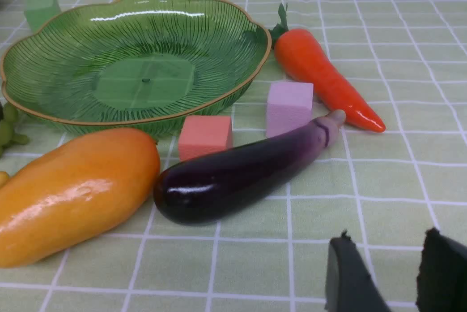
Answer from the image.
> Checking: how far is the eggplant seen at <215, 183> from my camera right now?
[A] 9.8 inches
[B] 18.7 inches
A
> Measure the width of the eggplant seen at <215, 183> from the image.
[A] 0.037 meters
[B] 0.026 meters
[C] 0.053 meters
A
